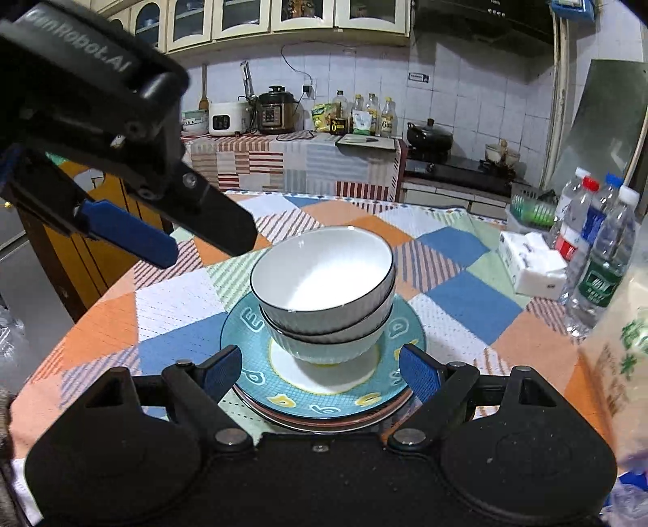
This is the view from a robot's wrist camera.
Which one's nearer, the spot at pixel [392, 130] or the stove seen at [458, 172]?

The stove seen at [458, 172].

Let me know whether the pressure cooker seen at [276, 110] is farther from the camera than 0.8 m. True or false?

True.

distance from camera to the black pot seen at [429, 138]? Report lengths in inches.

53.0 in.

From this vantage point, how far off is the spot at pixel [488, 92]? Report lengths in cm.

129.2 cm.

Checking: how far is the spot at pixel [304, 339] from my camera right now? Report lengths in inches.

9.1 in.

